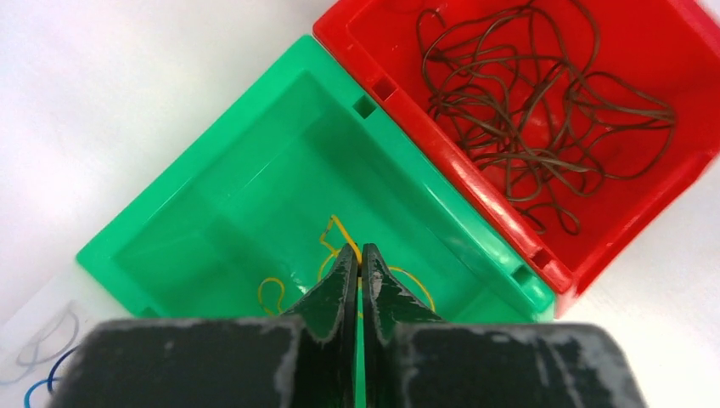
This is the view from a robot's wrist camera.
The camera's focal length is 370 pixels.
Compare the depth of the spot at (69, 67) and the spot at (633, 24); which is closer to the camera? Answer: the spot at (633, 24)
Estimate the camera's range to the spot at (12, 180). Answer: about 8.1 in
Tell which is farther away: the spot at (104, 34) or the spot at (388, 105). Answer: the spot at (104, 34)
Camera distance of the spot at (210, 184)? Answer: about 6.0 in
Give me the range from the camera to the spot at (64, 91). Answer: about 8.0 in
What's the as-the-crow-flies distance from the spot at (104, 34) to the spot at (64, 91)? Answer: about 1.5 in
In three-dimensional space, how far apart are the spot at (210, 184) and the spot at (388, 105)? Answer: about 3.1 in
